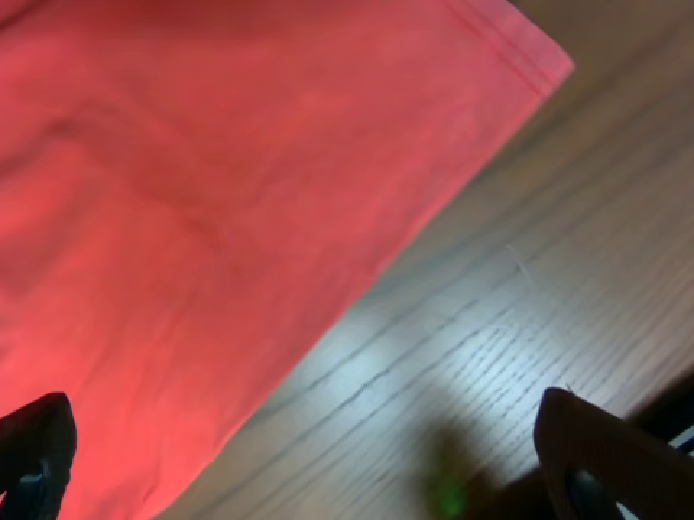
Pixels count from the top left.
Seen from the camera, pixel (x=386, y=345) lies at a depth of 0.275m.
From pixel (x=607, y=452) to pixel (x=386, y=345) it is 0.200m.
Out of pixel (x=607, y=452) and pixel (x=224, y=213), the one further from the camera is pixel (x=224, y=213).
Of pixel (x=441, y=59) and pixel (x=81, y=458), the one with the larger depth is pixel (x=81, y=458).
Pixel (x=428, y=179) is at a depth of 0.249m.
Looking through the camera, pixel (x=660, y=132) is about 0.247m away.
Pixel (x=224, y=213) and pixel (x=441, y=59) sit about 0.134m from each other.
